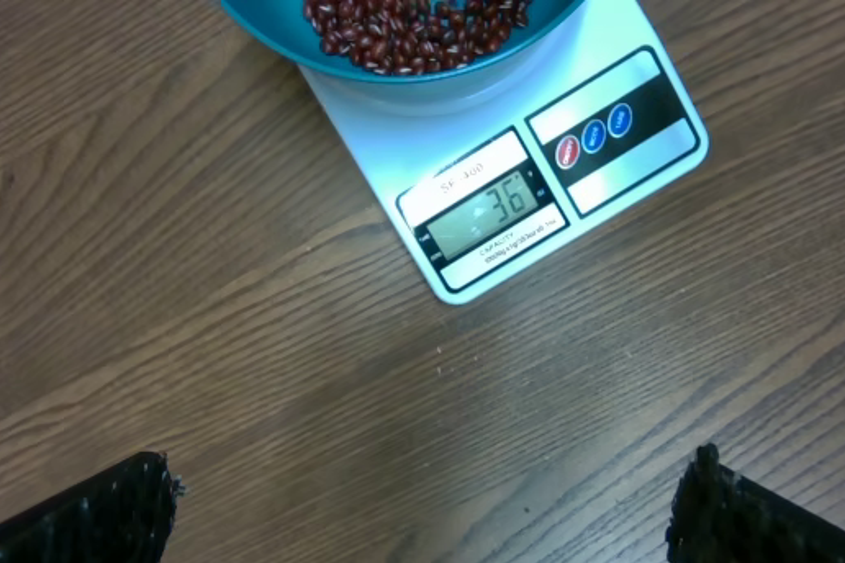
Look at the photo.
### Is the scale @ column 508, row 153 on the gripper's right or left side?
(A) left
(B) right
B

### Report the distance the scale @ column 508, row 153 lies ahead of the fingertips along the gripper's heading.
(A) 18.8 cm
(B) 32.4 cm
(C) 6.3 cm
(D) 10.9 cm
A

